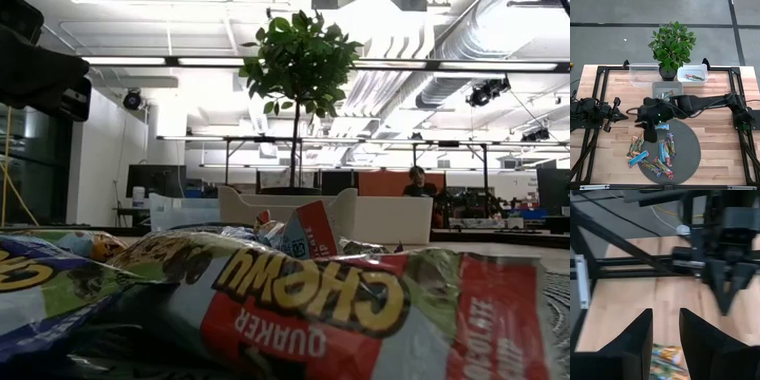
The estimated depth of the yellow-brown bar seen at <665, 356> from the camera is 37.3 centimetres.
From the viewpoint of this photo, the surface at <652, 366> is 35.3 centimetres away.
Of the surface at <688, 355> and the surface at <645, 238>, the more distant from the viewpoint is the surface at <645, 238>.
